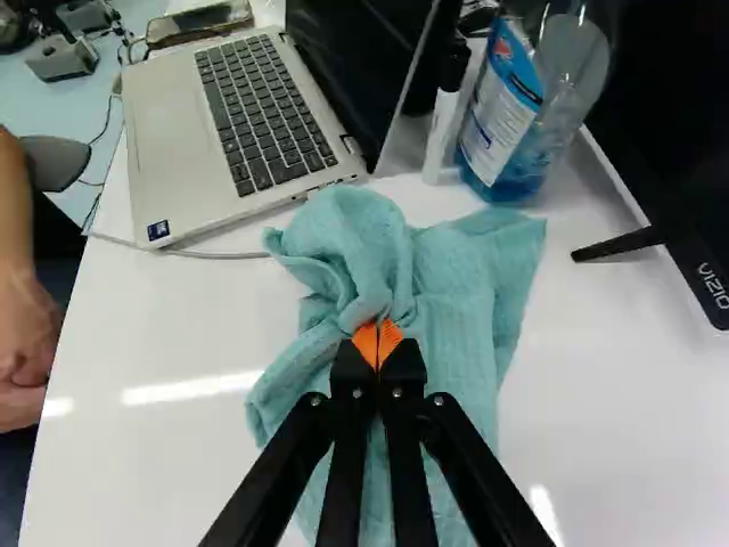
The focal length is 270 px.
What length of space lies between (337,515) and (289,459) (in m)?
0.027

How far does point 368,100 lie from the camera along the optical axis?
25.5cm

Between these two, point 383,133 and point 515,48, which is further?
point 383,133

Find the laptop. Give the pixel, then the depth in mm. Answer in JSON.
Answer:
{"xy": [169, 137], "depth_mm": 292}

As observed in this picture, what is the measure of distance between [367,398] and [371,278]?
0.196 ft

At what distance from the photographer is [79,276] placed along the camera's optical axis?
236 millimetres

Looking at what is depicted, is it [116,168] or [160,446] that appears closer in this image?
[160,446]

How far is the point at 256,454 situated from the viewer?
18.4cm

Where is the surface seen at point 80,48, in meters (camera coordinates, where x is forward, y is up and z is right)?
(1.579, 1.468, -1.834)

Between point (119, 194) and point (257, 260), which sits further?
point (119, 194)

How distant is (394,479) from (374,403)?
37mm

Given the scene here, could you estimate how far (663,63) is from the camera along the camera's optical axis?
0.184 metres

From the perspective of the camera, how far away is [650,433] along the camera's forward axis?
0.617 feet

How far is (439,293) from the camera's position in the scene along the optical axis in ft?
0.652

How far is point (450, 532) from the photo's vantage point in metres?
0.164

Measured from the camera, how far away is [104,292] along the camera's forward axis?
0.756 ft

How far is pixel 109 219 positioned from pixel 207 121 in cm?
14.4

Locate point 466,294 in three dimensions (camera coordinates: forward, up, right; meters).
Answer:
(0.199, -0.008, 0.067)

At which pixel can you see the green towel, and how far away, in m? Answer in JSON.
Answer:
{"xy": [461, 302], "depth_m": 0.198}
